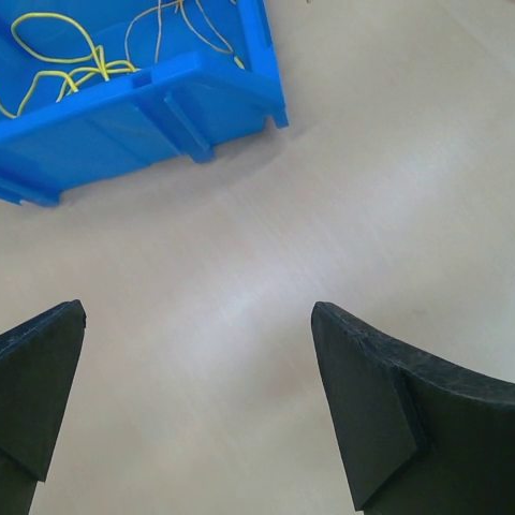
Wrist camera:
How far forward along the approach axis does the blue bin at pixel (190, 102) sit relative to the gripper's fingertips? around 0.137m
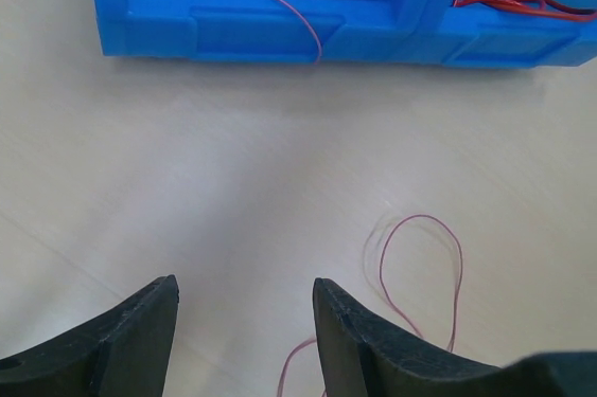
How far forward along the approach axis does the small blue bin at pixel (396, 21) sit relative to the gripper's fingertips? around 0.129m
